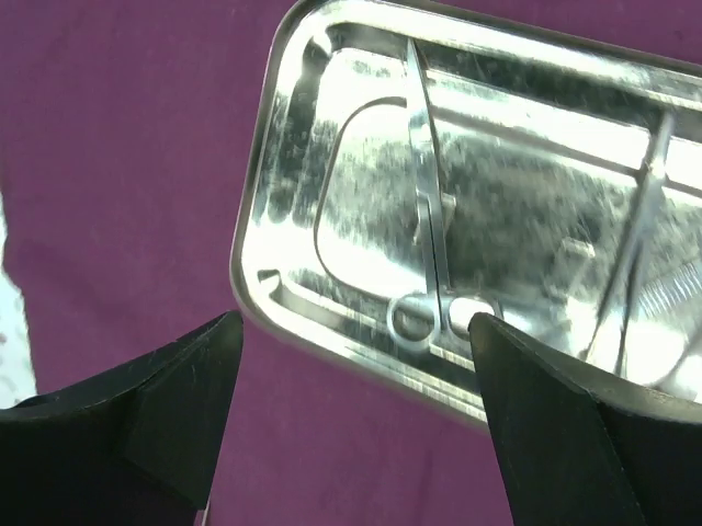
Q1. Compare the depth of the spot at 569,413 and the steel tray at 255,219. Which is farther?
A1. The steel tray at 255,219

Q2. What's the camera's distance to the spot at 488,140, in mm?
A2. Approximately 176 mm

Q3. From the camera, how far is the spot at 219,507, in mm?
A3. Approximately 292 mm

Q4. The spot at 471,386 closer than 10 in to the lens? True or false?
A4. True

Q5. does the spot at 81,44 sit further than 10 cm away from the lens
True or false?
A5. True

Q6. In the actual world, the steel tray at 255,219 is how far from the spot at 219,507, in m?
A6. Approximately 0.206 m

